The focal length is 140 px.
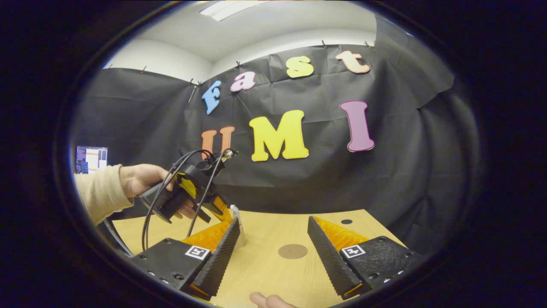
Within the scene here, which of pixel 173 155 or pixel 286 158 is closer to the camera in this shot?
pixel 286 158

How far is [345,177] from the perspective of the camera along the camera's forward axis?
64.0 centimetres

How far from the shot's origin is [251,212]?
29.80 inches

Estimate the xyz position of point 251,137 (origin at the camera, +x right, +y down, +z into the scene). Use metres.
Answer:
(-0.151, -0.149, 0.895)

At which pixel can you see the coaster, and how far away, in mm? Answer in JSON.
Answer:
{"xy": [292, 251], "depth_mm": 344}

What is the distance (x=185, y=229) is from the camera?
451mm

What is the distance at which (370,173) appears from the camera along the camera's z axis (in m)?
0.576

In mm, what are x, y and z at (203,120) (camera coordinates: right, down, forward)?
(-663, -395, 1117)

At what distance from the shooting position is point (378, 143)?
54.9 centimetres

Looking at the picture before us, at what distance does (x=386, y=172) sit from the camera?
0.525m

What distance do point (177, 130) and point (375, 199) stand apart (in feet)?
5.693

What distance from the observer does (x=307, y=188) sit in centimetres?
72.7

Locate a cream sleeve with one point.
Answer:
(100, 192)

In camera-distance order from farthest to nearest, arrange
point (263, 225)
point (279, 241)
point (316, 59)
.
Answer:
point (316, 59) > point (263, 225) > point (279, 241)

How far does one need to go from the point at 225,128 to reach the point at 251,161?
0.380 m

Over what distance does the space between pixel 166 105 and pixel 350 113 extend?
1.615 m

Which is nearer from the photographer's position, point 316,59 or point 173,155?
point 316,59

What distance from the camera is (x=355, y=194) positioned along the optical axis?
615 mm

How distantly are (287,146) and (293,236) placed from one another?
54.4cm
